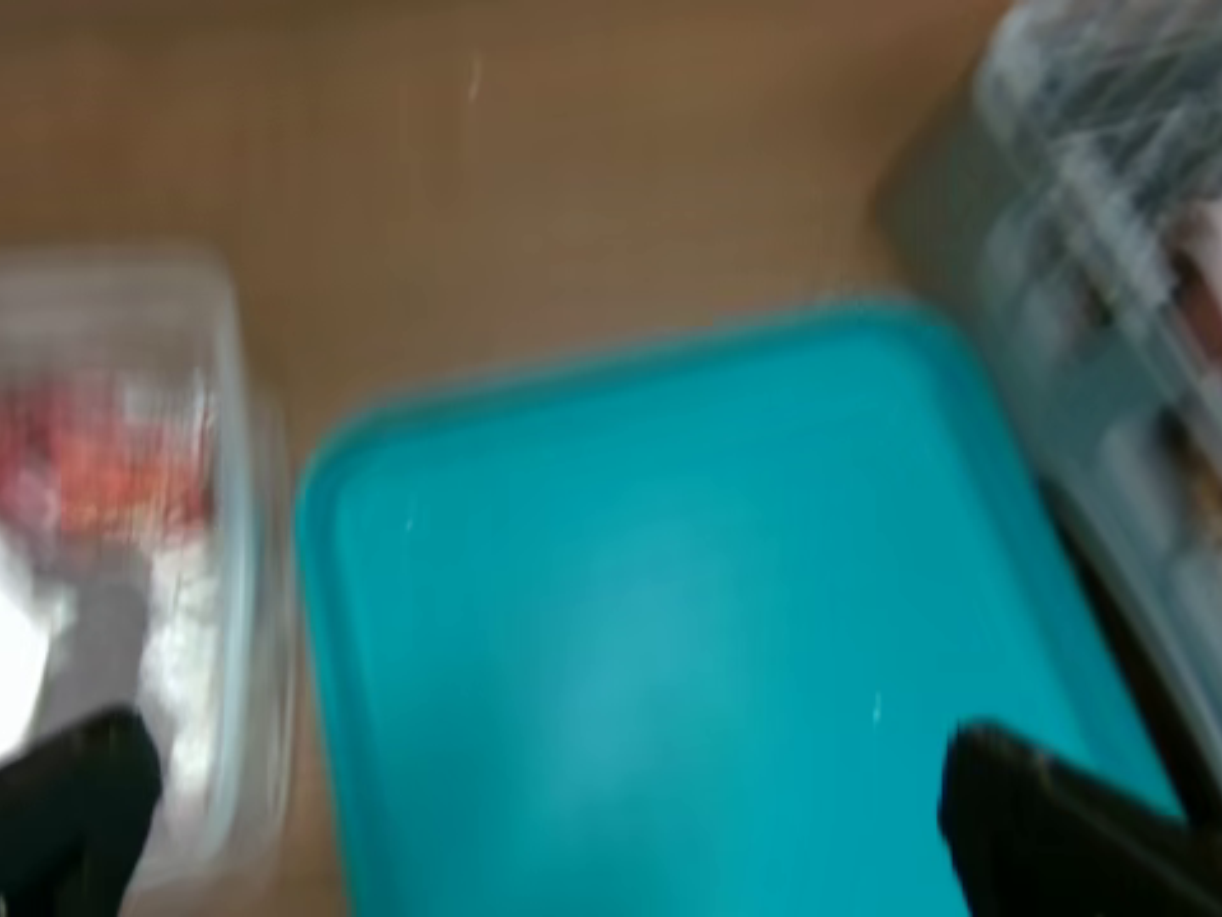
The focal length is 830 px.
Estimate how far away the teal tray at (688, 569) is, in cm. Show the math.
Real span ≈ 30.5 cm
Opposite edges: (327, 739), (1070, 571)
Apparent span = √((1070 - 327)² + (739 - 571)²) = 762 px
Depth = focal length × real span / apparent span = 830 × 30.5 / 762 = 33.2 cm
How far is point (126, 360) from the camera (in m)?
0.299
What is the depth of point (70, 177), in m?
0.399
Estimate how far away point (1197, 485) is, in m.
0.292
